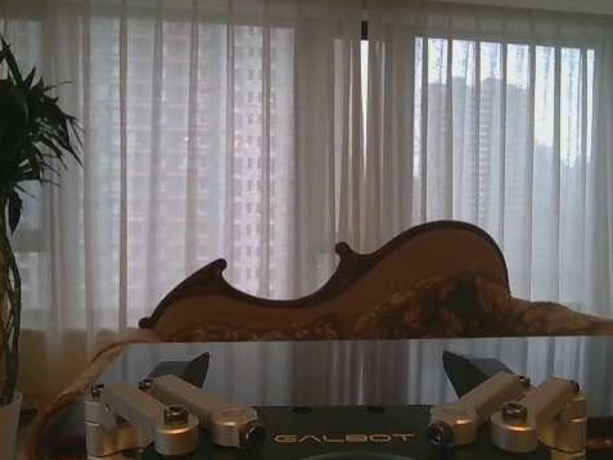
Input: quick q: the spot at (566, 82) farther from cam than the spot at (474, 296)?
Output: yes
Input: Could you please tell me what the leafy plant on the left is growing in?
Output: A white pot.
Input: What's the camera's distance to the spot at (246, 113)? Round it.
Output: Maybe 2.8 metres.
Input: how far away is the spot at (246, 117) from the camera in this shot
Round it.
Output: Looks like 2.8 metres.
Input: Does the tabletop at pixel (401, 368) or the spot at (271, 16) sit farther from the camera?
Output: My answer is the spot at (271, 16).
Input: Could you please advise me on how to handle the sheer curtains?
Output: Hold the thin fabric gently and slide it sideways without tugging, so it doesn't snag or tear.
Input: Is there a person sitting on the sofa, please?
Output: No, nobody is there.
